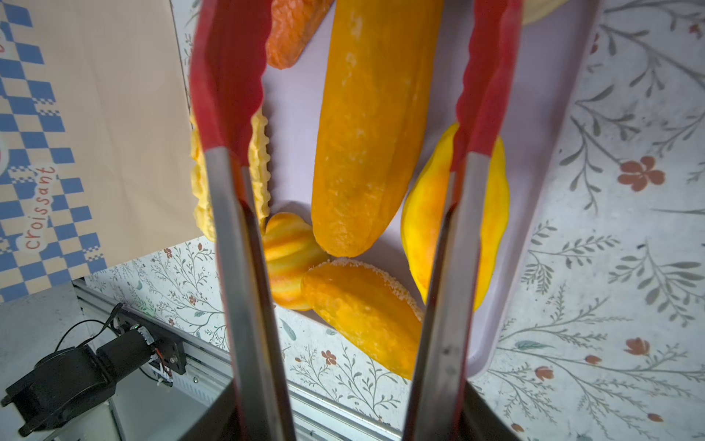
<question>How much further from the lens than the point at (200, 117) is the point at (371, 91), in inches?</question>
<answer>Approximately 2.8 inches.</answer>
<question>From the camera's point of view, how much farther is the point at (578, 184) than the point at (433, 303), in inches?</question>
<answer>That's about 3.5 inches.</answer>
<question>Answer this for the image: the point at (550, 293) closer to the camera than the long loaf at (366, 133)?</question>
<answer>no</answer>
